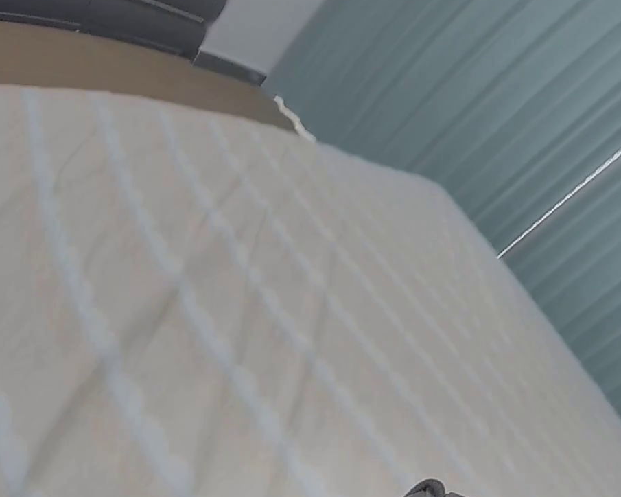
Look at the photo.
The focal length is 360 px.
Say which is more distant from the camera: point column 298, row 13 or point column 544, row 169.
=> point column 298, row 13
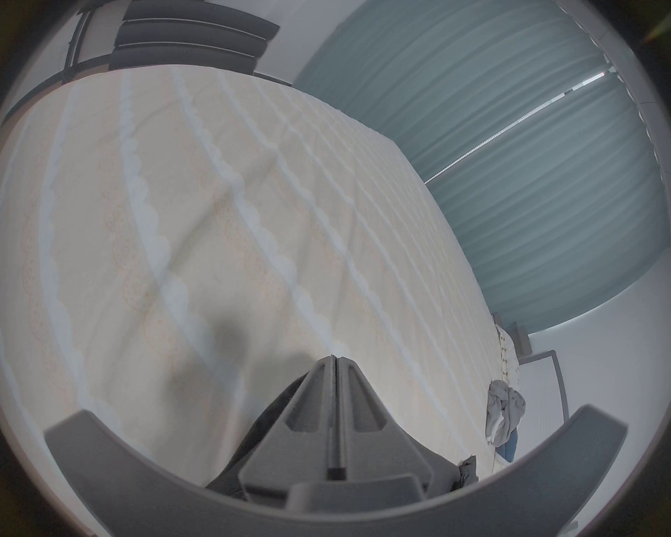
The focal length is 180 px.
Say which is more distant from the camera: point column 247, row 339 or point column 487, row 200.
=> point column 487, row 200
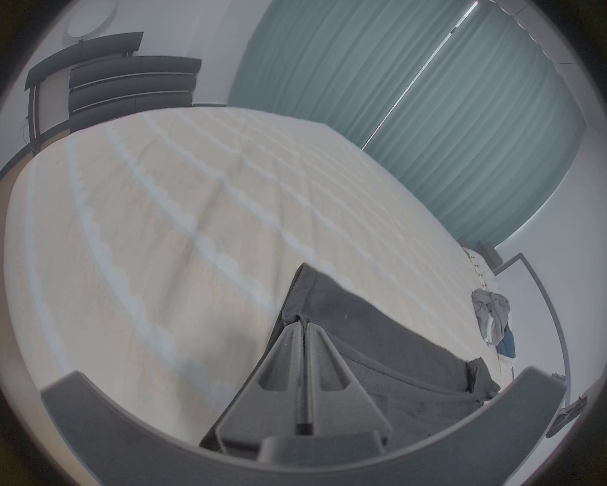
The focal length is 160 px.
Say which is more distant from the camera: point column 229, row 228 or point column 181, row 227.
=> point column 229, row 228
